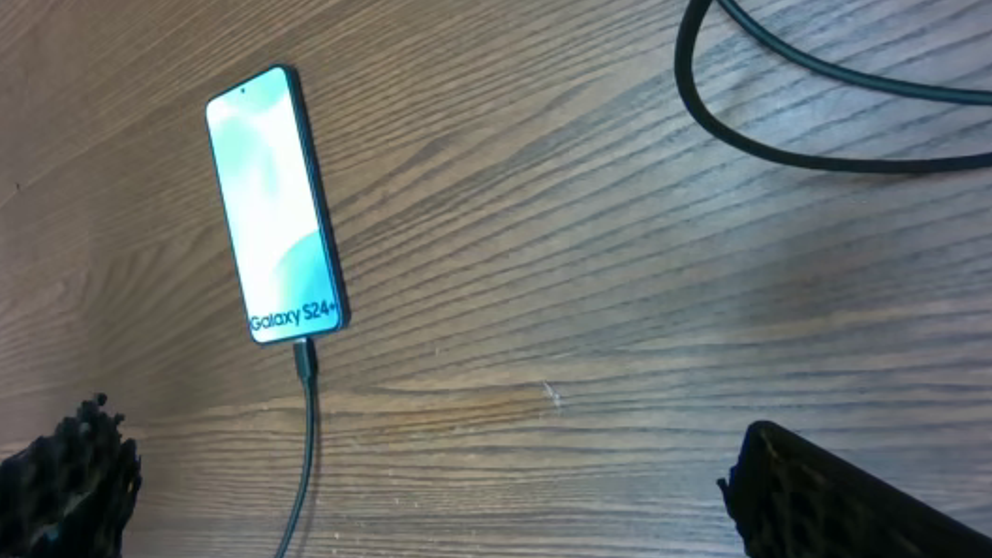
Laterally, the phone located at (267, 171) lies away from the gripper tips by 107 millimetres to the left.
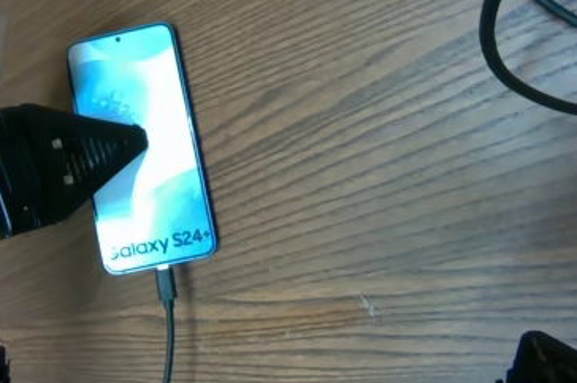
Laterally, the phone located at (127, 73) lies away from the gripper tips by 98 millimetres to the left.
